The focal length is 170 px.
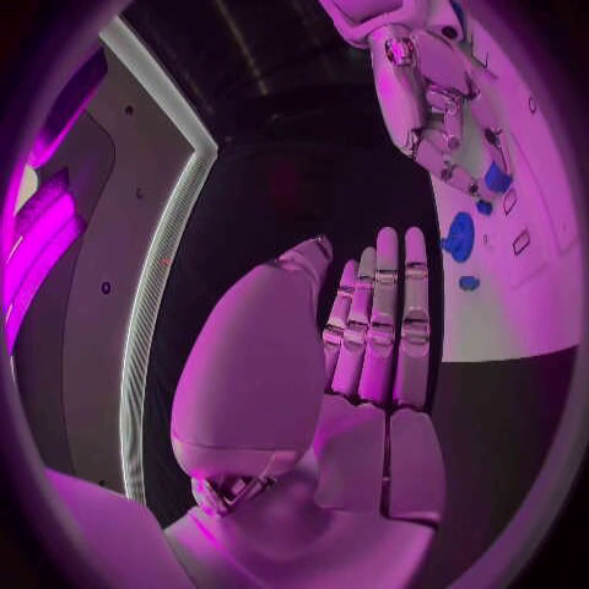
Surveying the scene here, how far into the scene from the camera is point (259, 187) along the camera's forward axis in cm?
101.7

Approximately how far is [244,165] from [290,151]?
0.409 m

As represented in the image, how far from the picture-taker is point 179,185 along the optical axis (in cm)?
123.9

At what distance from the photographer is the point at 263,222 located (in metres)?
0.911

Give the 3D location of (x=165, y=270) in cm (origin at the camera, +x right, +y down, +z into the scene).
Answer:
(-109.3, -15.6, 109.2)

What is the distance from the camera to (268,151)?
1122 millimetres

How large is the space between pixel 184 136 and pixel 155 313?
4.697 ft

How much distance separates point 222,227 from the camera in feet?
3.347

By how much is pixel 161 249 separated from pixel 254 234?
92.6 cm

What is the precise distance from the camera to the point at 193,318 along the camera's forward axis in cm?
88.9

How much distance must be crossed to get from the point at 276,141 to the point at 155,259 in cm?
127.2

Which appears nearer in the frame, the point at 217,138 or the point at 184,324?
the point at 184,324

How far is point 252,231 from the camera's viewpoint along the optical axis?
91.8cm

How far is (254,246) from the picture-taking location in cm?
88.3

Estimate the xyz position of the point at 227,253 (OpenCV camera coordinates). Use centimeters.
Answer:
(-42.7, -19.8, 93.5)

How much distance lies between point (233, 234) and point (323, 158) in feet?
2.257

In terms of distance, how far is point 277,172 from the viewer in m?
1.005

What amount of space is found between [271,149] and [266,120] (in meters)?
0.490

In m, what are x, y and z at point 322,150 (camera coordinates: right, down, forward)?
(0.159, -0.770, 0.939)

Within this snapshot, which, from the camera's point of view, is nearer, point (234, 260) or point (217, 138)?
point (234, 260)
